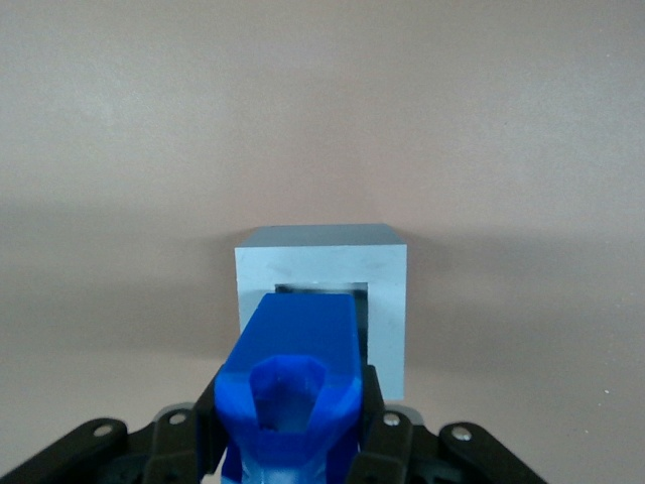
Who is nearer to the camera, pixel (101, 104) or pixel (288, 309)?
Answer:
pixel (288, 309)
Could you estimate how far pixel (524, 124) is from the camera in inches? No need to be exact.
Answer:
10 inches
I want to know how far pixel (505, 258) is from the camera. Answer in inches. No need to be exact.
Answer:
11 inches
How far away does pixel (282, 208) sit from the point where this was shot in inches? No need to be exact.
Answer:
11 inches
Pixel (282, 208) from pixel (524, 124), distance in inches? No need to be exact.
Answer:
7 inches
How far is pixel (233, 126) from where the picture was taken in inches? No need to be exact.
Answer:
10 inches
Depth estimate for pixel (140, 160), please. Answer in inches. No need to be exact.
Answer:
11 inches
